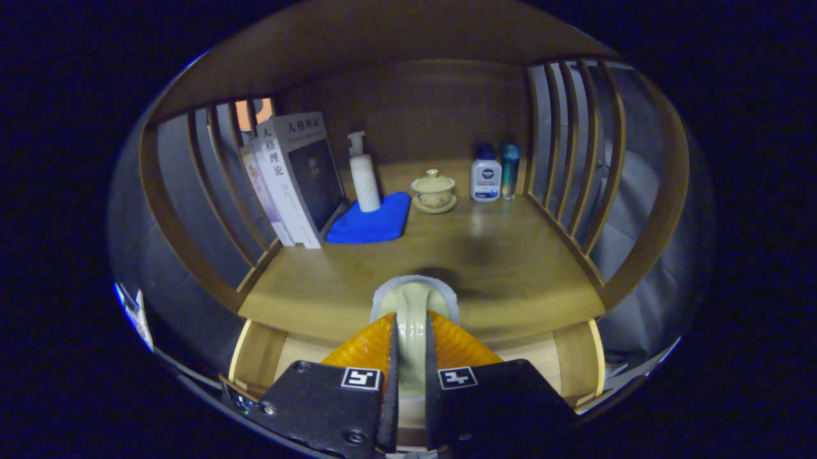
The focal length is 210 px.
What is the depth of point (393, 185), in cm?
44.7
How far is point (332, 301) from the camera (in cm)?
24.0
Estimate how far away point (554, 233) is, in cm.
30.1
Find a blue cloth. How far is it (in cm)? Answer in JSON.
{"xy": [361, 227], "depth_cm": 35.1}
